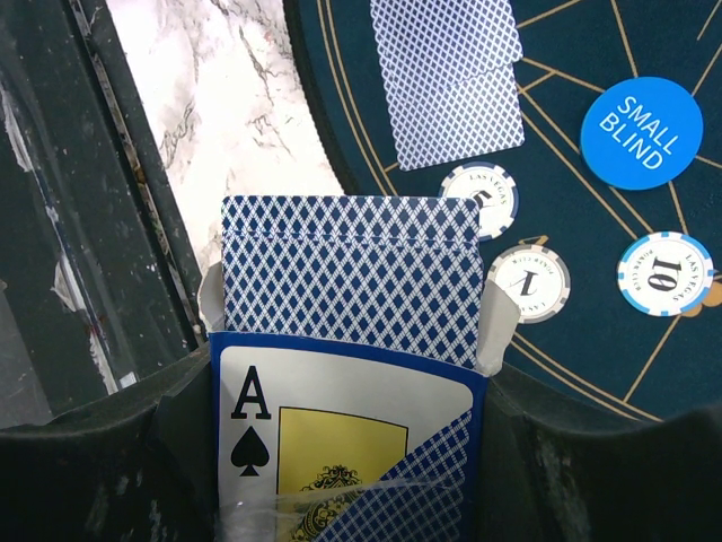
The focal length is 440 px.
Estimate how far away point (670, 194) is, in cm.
20.5
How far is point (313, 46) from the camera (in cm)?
23.5
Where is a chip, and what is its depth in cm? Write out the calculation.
Position in the image: (666, 271)
Endpoints: (665, 232), (665, 315)
Apparent size = 315 − 232 = 83 px
Physical size ≈ 4.0 cm
Distance = focal length × physical size ÷ apparent size = 440 × 4.0 ÷ 83 = 21.2 cm
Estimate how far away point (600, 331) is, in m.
0.218
